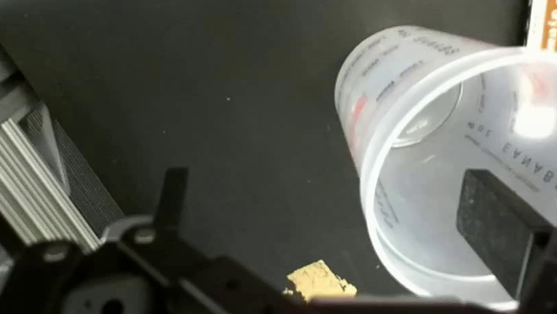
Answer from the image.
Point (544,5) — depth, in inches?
9.7 inches.
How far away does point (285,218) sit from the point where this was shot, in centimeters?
29.7 centimeters.
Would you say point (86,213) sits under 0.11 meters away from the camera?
No.
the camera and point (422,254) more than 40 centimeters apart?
No.
